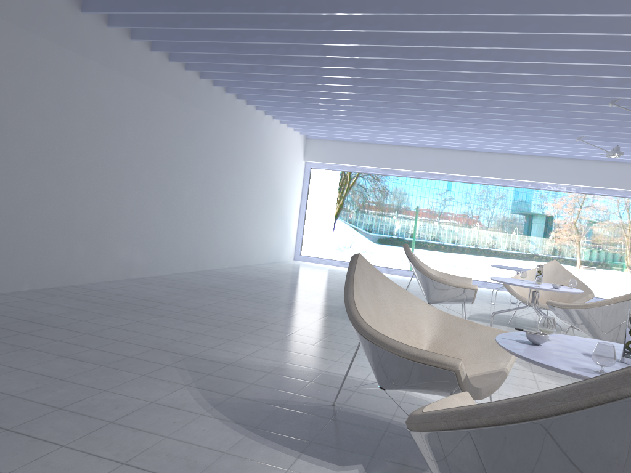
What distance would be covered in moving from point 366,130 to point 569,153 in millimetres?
3385

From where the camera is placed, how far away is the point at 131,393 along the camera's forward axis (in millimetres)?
2505

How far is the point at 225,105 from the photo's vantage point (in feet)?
24.7

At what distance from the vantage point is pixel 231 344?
3630 mm

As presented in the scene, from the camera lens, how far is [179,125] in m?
6.50

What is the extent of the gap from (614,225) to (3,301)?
1066 centimetres

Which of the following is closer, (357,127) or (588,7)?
(588,7)

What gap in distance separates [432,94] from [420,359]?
4921mm

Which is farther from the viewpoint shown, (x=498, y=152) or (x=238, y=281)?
(x=498, y=152)

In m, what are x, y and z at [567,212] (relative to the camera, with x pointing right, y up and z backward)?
(5.11, 0.48, -11.06)

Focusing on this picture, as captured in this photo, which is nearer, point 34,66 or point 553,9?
point 553,9

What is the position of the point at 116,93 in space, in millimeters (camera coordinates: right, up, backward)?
(-1963, 1405, -5381)

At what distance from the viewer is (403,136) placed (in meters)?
9.56

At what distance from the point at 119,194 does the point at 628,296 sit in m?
4.67

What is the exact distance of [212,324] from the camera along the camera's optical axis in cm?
416

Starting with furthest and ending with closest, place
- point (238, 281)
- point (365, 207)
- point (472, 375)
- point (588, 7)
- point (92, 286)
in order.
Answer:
point (365, 207) > point (238, 281) > point (92, 286) > point (588, 7) > point (472, 375)

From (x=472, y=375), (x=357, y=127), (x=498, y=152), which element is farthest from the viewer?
(x=498, y=152)

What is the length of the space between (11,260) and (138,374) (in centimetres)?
232

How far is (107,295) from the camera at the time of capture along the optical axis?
4842mm

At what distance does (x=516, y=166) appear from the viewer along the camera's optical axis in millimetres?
9688

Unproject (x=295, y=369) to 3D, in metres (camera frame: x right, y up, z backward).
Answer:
(-0.12, -0.79, -3.22)

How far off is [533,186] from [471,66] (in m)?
5.20

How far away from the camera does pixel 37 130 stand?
4.53m
